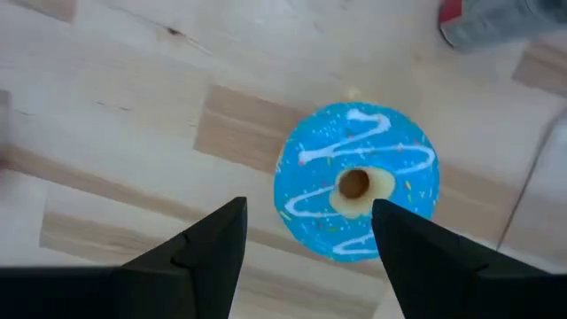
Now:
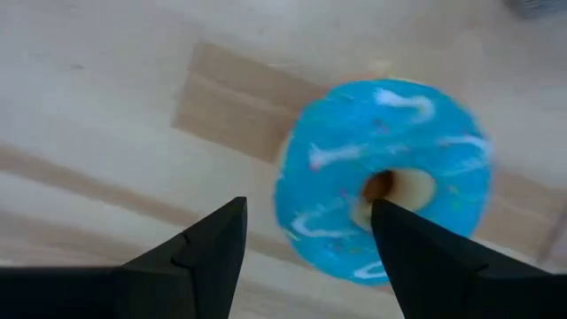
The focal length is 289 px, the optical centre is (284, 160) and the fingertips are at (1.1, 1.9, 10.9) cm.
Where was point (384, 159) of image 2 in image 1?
[353, 159]
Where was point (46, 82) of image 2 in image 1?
[100, 121]
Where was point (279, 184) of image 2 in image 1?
[276, 177]
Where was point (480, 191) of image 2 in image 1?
[427, 187]
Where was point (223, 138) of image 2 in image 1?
[232, 156]
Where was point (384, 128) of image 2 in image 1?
[353, 136]
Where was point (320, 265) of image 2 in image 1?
[305, 242]
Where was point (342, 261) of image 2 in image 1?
[323, 238]
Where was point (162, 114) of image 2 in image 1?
[185, 140]
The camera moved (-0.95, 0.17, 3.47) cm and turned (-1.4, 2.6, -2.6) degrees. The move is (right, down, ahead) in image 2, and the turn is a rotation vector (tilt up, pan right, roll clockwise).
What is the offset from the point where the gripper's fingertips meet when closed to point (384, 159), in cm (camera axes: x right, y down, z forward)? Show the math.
Match in image 1: (353, 159)
Lens distortion: small
Without the rotation = (353, 159) rotated by (1.4, -2.6, 2.6) degrees = (339, 155)
Shift in x = 339 - 384 = -45 px
Pixels from centre = 339 - 284 = 55 px
Depth = (focal length * move right - pixels from centre * move ahead) / shift = (289 * (-0.95) - 55 * 3.47) / (-45) = (-274.55 - 190.85) / (-45) = -465.4 / (-45) = 10.3 cm
Right of the camera = (x - centre x) * depth / focal length = (384 - 284) * 10.3 / 289 = 3.6 cm
Down from the camera = (y - centre y) * depth / focal length = (159 - 160) * 10.3 / 289 = 0.0 cm
From the fingertips = (right, down, depth) - fingertips = (3.6, 0.0, 10.3) - (1.1, 1.9, 10.9) = (2.5, -1.9, -0.6) cm
Between the fingers? no
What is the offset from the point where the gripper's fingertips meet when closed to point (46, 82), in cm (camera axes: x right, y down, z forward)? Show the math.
Match in image 1: (100, 121)
Lens distortion: small
Without the rotation = (100, 121) rotated by (1.4, -2.6, 2.6) degrees = (82, 104)
Shift in x = 82 - 46 = 36 px
Pixels from centre = 82 - 284 = -202 px
Depth = (focal length * move right - pixels from centre * move ahead) / shift = (289 * (-0.95) - (-202) * 3.47) / 36 = (-274.55 - (-700.94)) / 36 = 426.39 / 36 = 11.8 cm
Right of the camera = (x - centre x) * depth / focal length = (46 - 284) * 11.8 / 289 = -9.7 cm
Down from the camera = (y - centre y) * depth / focal length = (82 - 160) * 11.8 / 289 = -3.2 cm
From the fingertips = (right, down, depth) - fingertips = (-9.7, -3.2, 11.8) - (1.1, 1.9, 10.9) = (-10.8, -5.1, 0.9) cm
Between the fingers? no
